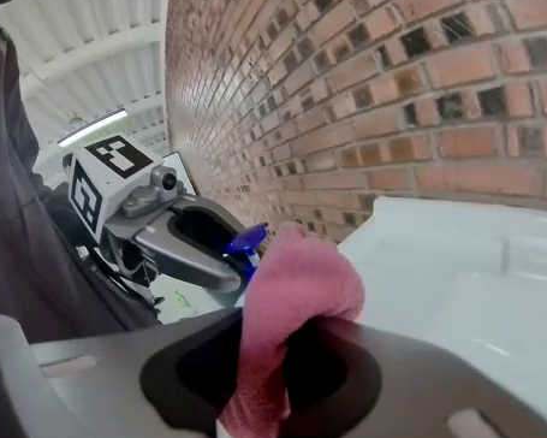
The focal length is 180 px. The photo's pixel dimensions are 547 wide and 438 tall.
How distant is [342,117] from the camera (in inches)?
15.62

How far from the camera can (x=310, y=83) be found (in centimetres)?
41.2

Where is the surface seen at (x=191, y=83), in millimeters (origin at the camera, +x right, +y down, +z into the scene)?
(-611, -1039, 1120)

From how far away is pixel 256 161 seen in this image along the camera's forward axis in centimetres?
86.0

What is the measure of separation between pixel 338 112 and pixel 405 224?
299 millimetres

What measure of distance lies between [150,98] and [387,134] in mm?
4491

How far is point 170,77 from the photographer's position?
1597 millimetres

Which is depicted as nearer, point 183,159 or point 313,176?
point 313,176

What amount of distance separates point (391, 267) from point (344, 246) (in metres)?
0.099

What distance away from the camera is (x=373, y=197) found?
43.5 centimetres

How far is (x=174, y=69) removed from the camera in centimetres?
130.7

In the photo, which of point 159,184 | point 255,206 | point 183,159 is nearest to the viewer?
point 159,184

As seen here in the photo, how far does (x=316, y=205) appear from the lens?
64.2 centimetres

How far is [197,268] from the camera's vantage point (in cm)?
13.1

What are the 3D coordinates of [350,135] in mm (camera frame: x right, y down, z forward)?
(189, -202, 405)

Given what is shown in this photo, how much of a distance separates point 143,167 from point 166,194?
0.112ft

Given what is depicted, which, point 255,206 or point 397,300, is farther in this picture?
point 255,206

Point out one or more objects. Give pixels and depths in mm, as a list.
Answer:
- bunched pink cloth (289, 302): 72 mm
